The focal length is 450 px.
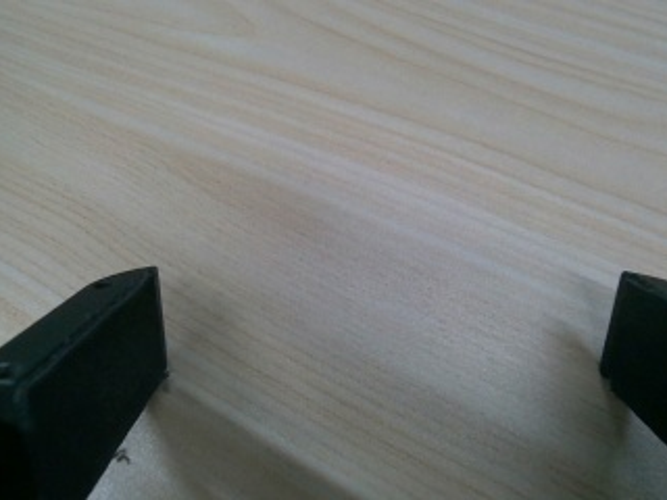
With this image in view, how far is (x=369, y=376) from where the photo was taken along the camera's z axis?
9.9 centimetres

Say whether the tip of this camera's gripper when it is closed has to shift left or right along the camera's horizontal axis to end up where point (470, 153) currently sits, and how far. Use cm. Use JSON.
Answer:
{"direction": "right", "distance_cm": 2.8}

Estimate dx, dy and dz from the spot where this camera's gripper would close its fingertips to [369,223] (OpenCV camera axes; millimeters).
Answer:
(0, -13, 3)

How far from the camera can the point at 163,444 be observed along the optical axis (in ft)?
0.304

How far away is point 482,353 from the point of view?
0.101m

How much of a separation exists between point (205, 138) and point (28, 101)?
2.22 inches

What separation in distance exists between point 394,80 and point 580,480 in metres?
0.113

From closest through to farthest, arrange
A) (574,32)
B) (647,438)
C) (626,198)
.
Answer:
(647,438), (626,198), (574,32)

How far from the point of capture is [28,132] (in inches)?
5.06

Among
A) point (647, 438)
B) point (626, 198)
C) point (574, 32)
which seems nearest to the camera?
point (647, 438)

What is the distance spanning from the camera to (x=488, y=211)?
117 millimetres

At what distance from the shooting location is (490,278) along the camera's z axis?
108mm

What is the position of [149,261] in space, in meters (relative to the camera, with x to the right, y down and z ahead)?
(-0.045, 0.003, 0.111)

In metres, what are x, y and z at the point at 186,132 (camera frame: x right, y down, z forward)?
(-0.041, -0.033, 0.128)

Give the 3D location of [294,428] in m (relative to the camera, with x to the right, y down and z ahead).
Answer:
(-0.008, 0.037, 0.094)

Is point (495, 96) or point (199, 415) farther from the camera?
point (495, 96)

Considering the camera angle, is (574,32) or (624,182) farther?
(574,32)

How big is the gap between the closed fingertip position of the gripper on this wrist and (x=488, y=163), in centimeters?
4.6

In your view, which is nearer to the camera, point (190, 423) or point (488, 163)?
point (190, 423)

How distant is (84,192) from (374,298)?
0.265ft

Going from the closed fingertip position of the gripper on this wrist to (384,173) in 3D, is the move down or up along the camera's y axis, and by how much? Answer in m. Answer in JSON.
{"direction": "up", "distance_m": 0.027}

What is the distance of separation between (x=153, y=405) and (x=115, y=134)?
0.077 m

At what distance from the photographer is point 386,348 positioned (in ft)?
0.332

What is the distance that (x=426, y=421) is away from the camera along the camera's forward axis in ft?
0.309

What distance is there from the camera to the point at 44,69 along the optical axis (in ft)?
0.458

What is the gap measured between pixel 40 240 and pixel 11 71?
0.064 meters

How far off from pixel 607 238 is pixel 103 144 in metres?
0.136
